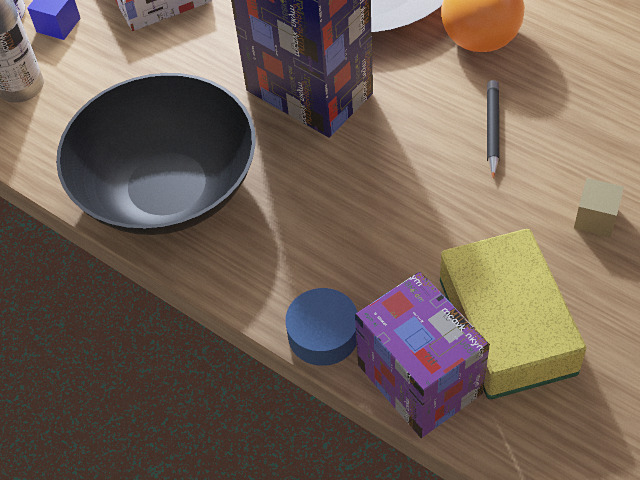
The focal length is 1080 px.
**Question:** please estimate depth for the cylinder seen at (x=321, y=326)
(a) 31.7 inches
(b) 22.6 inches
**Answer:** a

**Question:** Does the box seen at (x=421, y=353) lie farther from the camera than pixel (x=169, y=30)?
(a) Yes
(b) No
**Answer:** b

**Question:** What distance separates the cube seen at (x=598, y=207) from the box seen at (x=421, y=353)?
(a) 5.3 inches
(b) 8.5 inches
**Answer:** b

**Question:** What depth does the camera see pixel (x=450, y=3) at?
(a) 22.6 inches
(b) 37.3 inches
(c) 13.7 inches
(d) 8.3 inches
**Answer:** b

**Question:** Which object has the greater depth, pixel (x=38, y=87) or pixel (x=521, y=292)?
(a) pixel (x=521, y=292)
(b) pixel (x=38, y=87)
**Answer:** b

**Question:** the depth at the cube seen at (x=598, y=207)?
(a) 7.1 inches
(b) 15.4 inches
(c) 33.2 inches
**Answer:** c

